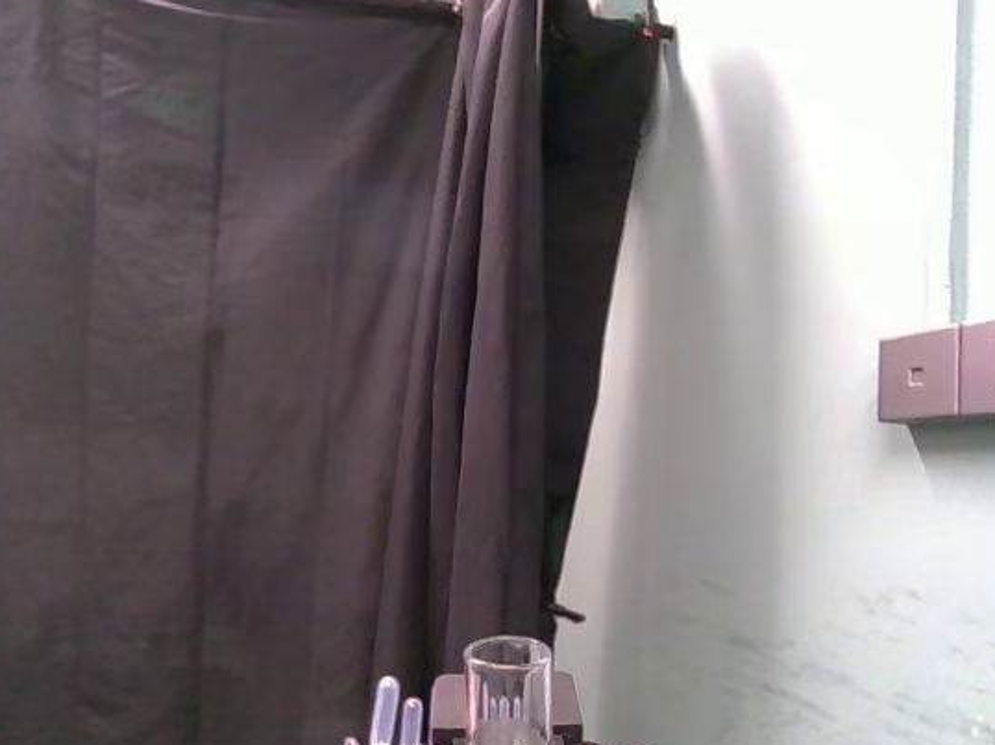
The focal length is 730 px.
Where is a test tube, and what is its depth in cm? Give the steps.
Location: (520, 725)
Opposite edges: (468, 740), (549, 739)
Size in the image = sqrt((549 - 468)^2 + (740 - 739)^2) = 81 px
Real size ≈ 1.6 cm
Distance = focal length * real size / size in the image = 730 * 1.6 / 81 = 14.4 cm
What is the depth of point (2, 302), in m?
1.128
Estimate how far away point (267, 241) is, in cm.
117.2
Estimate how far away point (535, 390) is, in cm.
95.7
